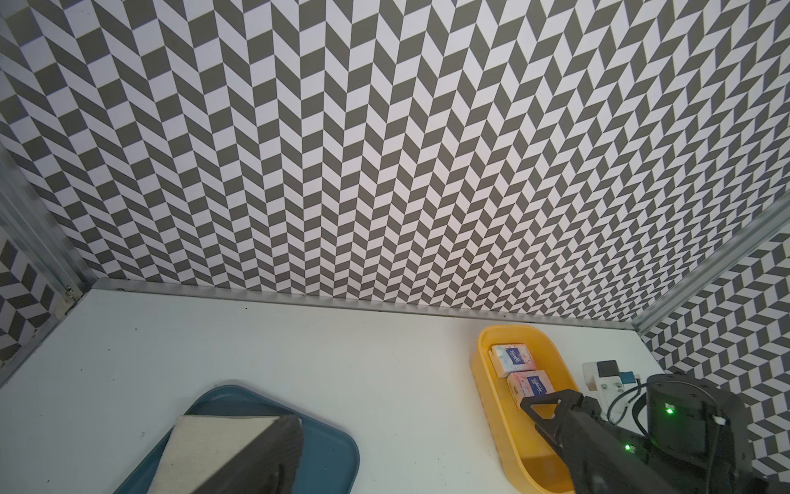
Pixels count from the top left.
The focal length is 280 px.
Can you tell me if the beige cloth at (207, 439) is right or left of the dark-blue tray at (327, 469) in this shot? left
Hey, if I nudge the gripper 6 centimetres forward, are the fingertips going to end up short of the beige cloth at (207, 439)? yes
